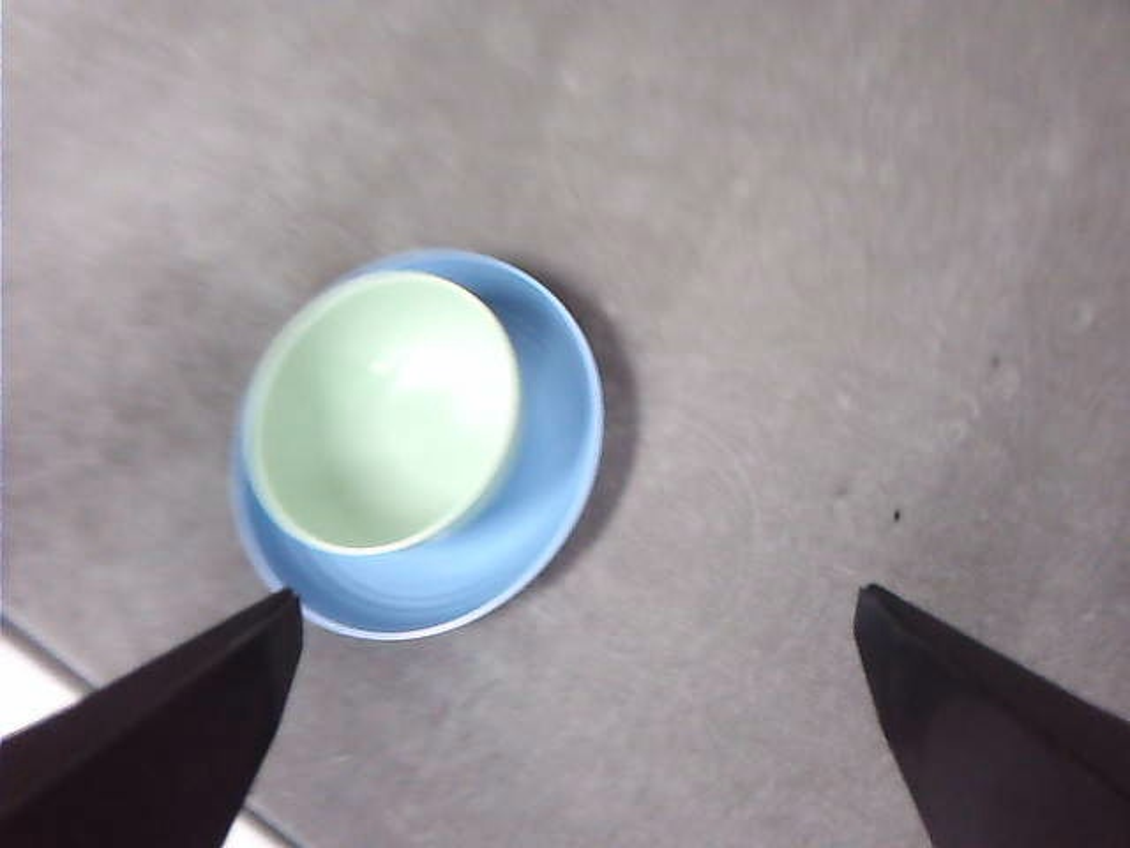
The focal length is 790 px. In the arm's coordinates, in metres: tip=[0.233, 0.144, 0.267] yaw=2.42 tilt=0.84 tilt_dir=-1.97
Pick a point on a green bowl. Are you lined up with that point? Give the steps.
Green bowl: at (385, 393)
Where the gripper would land if lowered vertically: (768, 717)
Offset right in the picture: about -0.178 m
Offset up in the picture: about 0.157 m
Picture right, in the arm's axes = (cos(yaw), sin(yaw)) = (cos(2.42), sin(2.42)) = (-0.751, 0.661)
Picture up, in the arm's axes = (-sin(yaw), cos(yaw)) = (-0.661, -0.751)
Move = offset right * picture right + offset up * picture up = -0.178 * (-0.751, 0.661) + 0.157 * (-0.661, -0.751) = (0.030, -0.236) m
New position = tip + move = (0.233, 0.144) + (0.030, -0.236) = (0.263, -0.092) m
Length of the move = sqrt(0.030^2 + (-0.236)^2) = 0.238 m
Lined up (within 0.02 m)? 0.238 >= 0.02, so no
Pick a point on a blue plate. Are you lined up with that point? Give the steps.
Blue plate: at (421, 590)
Where the gripper would land if lowered vertically: (768, 717)
Offset right in the picture: about -0.157 m
Offset up in the picture: about 0.057 m
Picture right, in the arm's axes = (cos(yaw), sin(yaw)) = (cos(2.42), sin(2.42)) = (-0.751, 0.661)
Picture up, in the arm's axes = (-sin(yaw), cos(yaw)) = (-0.661, -0.751)
Move = offset right * picture right + offset up * picture up = -0.157 * (-0.751, 0.661) + 0.057 * (-0.661, -0.751) = (0.080, -0.147) m
New position = tip + move = (0.233, 0.144) + (0.080, -0.147) = (0.313, -0.003) m
Length of the move = sqrt(0.080^2 + (-0.147)^2) = 0.167 m
Lined up (within 0.02 m)? 0.167 >= 0.02, so no
